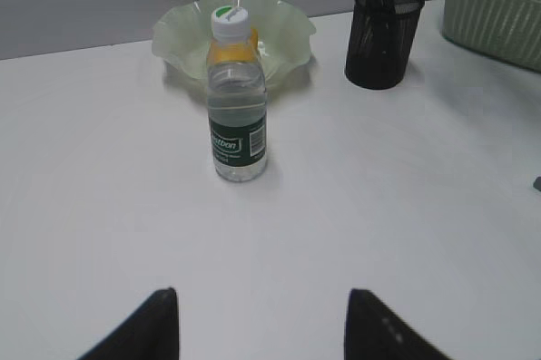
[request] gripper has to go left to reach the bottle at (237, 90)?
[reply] yes
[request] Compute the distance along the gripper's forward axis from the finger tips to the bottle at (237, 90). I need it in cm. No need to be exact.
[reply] 31 cm
